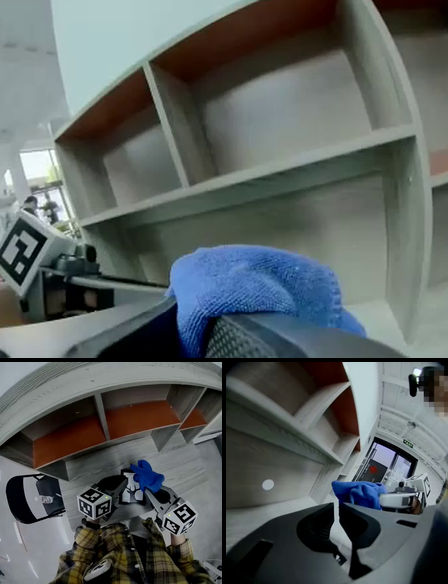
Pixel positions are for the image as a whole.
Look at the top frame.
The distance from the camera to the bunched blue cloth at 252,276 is 8 centimetres.
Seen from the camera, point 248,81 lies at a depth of 36 centimetres.
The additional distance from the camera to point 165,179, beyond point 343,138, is 12 centimetres.
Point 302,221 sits 38 centimetres from the camera.
